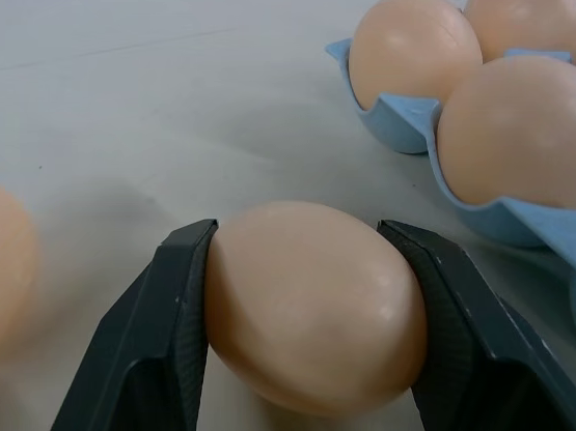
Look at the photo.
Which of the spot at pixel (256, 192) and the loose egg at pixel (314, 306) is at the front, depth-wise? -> The loose egg at pixel (314, 306).
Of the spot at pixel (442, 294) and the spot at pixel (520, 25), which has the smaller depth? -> The spot at pixel (442, 294).
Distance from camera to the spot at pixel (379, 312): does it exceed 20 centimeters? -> No.
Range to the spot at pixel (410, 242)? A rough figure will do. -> 9 centimeters.
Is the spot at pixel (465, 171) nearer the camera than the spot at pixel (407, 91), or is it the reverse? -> The spot at pixel (465, 171).
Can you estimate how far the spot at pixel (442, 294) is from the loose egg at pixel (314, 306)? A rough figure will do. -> 2 centimeters.
